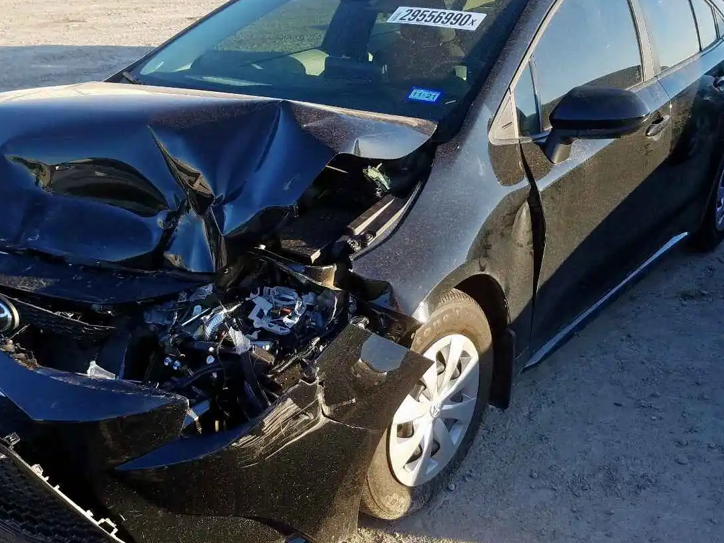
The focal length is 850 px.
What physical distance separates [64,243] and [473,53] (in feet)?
5.53

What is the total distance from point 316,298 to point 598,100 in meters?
1.39

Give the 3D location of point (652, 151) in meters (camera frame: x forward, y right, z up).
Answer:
(4.03, 1.34, 0.56)

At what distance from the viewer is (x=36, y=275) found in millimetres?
2481

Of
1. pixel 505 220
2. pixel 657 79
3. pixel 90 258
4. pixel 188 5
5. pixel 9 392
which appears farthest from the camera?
pixel 188 5

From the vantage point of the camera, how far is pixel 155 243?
8.25ft

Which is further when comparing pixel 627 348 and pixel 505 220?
pixel 627 348

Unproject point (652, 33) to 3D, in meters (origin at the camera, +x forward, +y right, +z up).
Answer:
(4.15, 1.38, 1.14)

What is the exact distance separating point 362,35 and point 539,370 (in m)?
1.76

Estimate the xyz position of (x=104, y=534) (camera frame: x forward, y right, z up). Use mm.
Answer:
(2188, -670, -684)

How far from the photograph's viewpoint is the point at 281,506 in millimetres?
2357

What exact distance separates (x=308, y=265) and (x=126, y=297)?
1.74 ft

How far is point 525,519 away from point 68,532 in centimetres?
160

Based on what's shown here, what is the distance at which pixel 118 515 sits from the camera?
2192 millimetres

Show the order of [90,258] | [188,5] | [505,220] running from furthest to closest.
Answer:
1. [188,5]
2. [505,220]
3. [90,258]

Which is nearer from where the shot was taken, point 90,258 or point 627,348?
point 90,258

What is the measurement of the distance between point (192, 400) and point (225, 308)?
1.06 ft

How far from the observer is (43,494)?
2.13 meters

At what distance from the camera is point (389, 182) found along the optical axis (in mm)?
2845

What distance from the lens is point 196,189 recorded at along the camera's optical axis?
255 cm

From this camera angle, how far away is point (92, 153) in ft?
8.74

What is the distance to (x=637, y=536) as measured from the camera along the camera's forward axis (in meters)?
2.99

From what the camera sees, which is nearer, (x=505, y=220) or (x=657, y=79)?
(x=505, y=220)
